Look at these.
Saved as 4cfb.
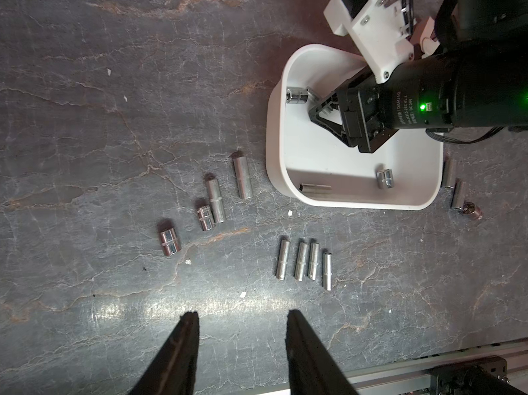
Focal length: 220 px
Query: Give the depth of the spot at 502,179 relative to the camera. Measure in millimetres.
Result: 509
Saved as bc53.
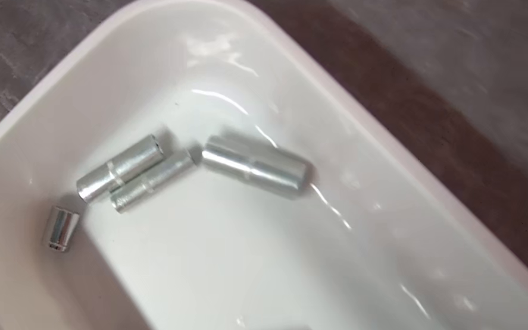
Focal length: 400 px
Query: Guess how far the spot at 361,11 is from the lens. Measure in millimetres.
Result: 232
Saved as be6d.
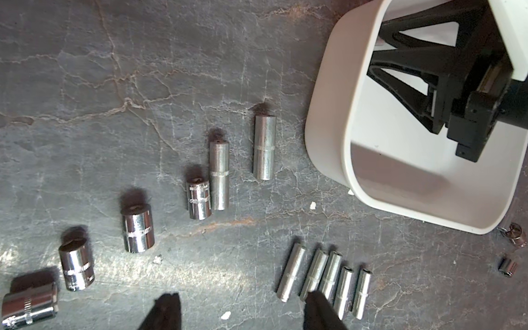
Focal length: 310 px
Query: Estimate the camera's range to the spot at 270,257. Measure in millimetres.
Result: 283
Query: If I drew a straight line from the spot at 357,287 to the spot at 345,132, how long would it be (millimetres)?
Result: 192
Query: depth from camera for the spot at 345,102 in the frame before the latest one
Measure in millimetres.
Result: 149
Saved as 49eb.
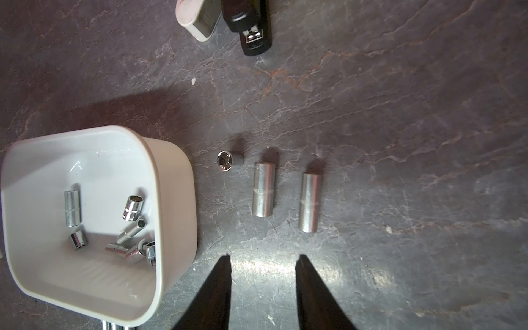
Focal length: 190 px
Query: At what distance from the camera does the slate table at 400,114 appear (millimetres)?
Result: 148
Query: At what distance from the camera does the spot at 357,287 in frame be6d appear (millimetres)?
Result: 344
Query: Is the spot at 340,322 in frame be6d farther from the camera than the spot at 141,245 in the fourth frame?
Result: no
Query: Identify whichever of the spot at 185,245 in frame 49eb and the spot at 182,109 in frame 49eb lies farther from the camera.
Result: spot at 182,109 in frame 49eb
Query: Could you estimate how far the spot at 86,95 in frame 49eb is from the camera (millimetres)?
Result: 272
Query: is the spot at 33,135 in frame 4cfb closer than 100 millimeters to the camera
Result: no
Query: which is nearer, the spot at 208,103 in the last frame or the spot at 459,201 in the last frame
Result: spot at 459,201 in the last frame
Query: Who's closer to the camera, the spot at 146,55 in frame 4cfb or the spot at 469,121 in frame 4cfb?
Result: spot at 469,121 in frame 4cfb
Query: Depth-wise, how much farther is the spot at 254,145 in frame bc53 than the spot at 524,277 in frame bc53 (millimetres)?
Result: 74
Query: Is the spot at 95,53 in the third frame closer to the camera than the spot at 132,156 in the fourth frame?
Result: yes
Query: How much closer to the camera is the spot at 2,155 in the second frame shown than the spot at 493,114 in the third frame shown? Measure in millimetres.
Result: 27
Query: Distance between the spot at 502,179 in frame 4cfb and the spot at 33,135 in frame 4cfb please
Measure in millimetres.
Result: 776
